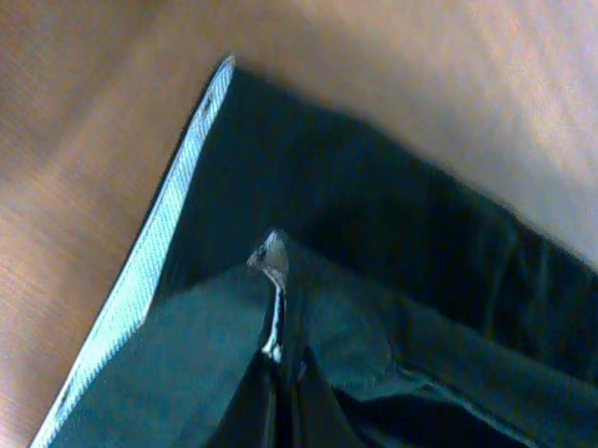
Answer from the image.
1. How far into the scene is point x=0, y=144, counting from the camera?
about 0.159 metres
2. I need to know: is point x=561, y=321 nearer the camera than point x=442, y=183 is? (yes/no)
no
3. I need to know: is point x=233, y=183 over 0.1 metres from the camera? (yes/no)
yes
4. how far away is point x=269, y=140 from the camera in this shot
about 0.213 metres
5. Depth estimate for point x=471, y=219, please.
about 0.287 metres
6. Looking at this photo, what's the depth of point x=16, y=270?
about 0.166 metres
